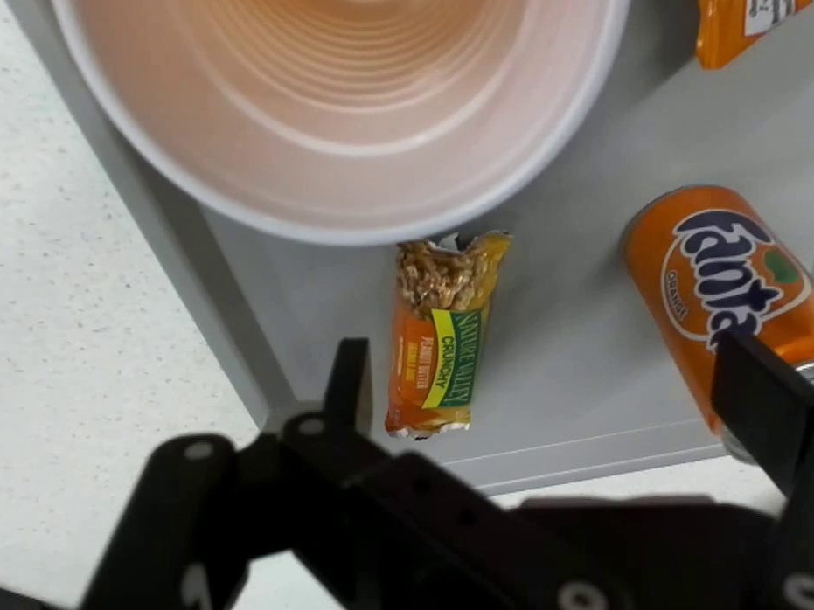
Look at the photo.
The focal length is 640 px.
the orange snack bag at (x=446, y=276) physical width: 4 cm
lens-to-orange Fanta can distance: 23 cm
camera-to-orange snack bag at (x=446, y=276) distance: 27 cm
est. distance the grey tray at (x=791, y=128) to the orange snack bag at (x=446, y=276): 15 cm
